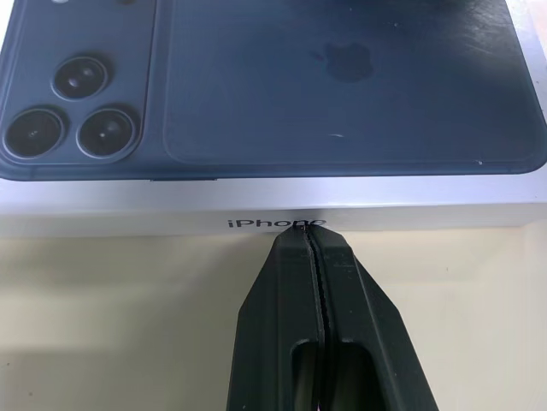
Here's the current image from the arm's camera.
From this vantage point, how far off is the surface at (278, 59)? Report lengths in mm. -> 98 millimetres
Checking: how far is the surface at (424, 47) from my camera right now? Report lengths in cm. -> 10.2 centimetres
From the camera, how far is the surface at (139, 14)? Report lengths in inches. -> 4.0 inches
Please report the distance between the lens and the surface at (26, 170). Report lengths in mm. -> 87 millimetres
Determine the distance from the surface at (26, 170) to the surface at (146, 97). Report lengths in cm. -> 3.6 centimetres
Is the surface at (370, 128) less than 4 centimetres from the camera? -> no
